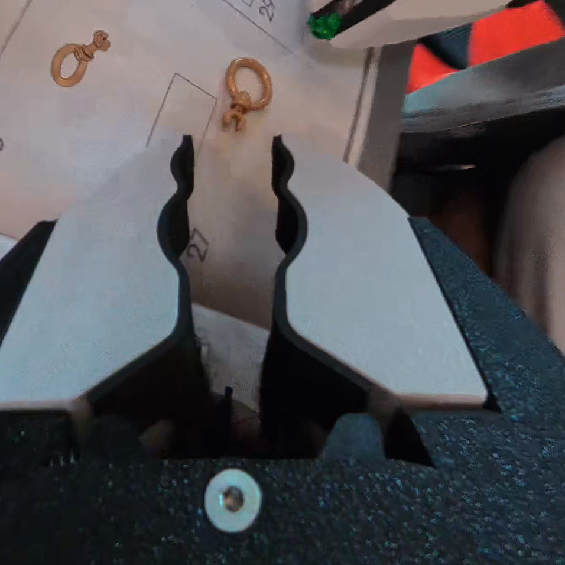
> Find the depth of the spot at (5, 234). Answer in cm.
11.1 cm
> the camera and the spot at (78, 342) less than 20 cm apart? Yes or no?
Yes
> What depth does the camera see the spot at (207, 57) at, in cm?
14.5 cm
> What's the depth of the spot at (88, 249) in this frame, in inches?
3.4 in
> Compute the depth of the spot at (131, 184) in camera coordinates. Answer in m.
0.099 m
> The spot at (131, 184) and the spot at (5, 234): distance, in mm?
38 mm
